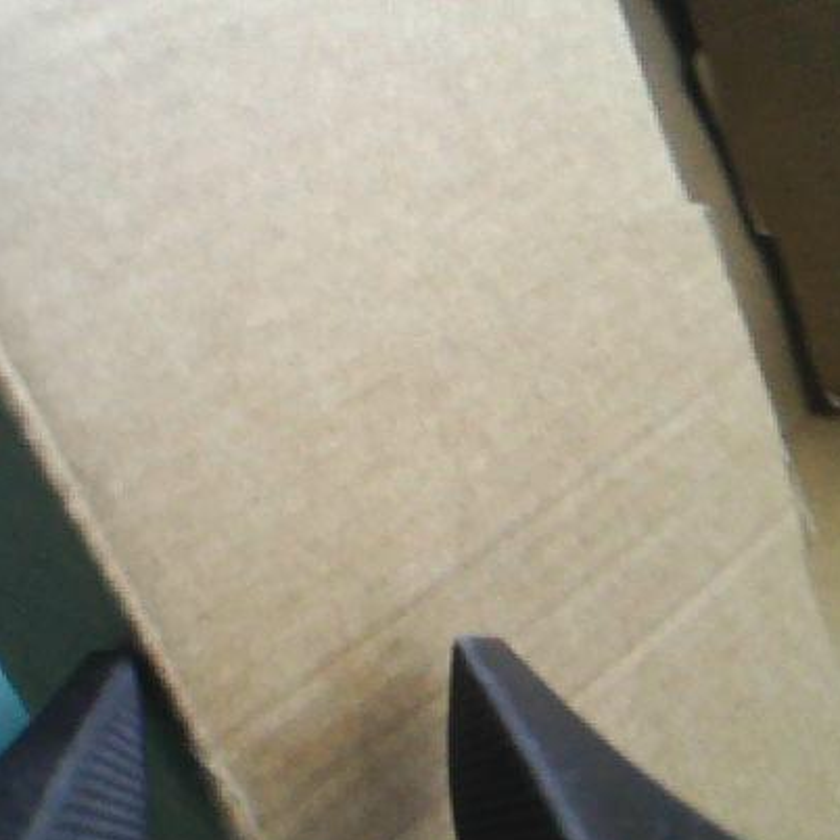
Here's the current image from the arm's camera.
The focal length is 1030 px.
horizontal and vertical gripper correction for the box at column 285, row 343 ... left 2 millimeters; up 39 millimeters
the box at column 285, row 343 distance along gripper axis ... 22 millimeters
